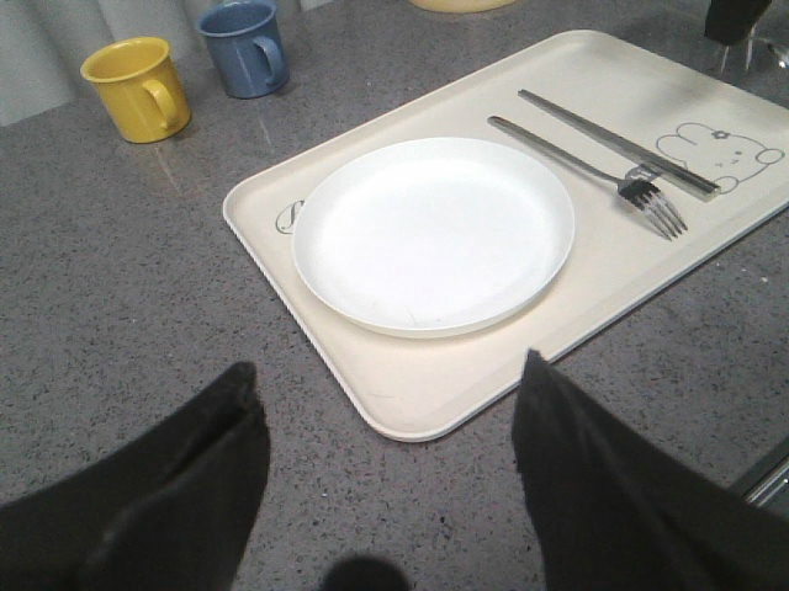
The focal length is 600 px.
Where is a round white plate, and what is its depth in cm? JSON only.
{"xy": [432, 237], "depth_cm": 40.8}
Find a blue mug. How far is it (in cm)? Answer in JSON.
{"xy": [239, 31], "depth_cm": 53.2}
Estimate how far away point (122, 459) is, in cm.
7.7
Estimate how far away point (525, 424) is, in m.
0.111
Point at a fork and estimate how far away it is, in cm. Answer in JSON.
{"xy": [636, 191], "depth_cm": 39.3}
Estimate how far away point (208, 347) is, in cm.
37.3
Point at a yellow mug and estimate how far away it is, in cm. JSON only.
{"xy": [132, 74], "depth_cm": 49.9}
